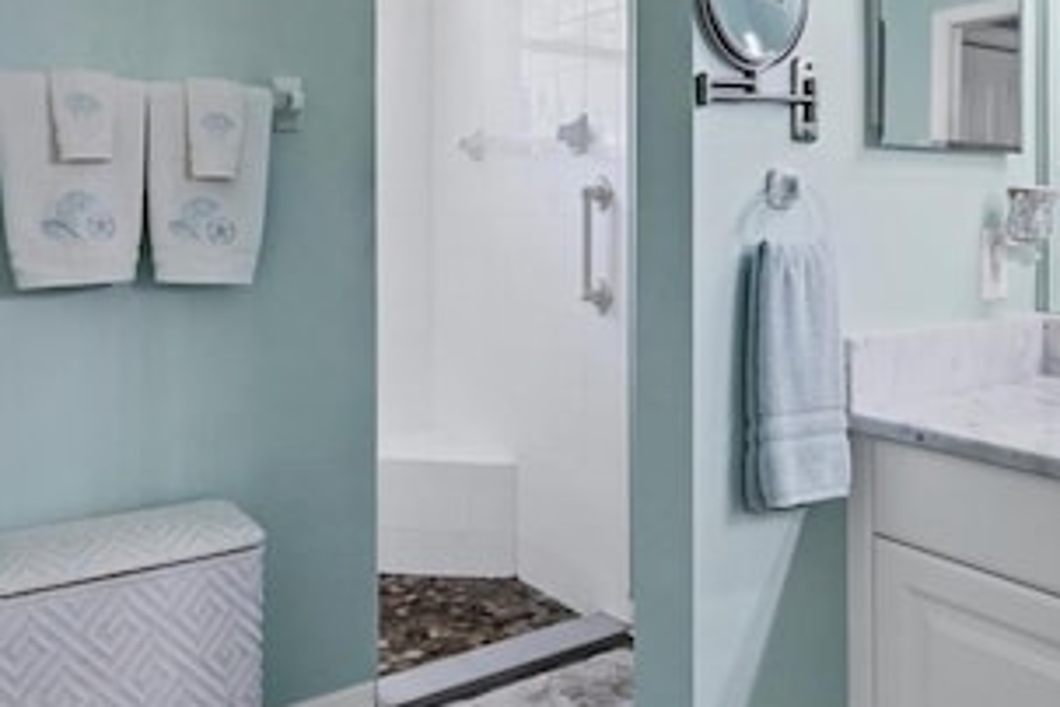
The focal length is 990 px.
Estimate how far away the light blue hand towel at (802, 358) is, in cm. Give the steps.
Edges: (796, 237), (796, 508)
Real size ≈ 39.1 cm
Apparent size = 508 − 237 = 271 px
Depth = focal length × real size ÷ apparent size = 990 × 39.1 ÷ 271 = 142.8 cm
